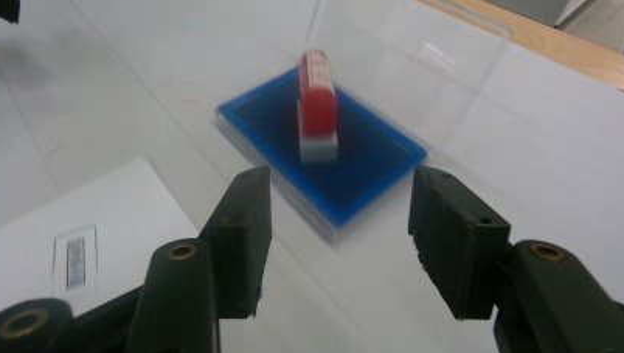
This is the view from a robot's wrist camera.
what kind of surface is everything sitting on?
It's a white, flat tabletop-like surface, with a strip of wood showing at the top right.
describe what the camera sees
Two black gripper fingers are in front of a blue pad in an open clear case with a red and white block resting on it, and a white sheet with a small printed mark lies at lower left.
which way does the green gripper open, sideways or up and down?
The gripper isn't green, it's black, and its two fingers are spread apart sideways in the image.
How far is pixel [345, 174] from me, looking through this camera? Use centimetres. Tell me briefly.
21.2 centimeters from the camera.
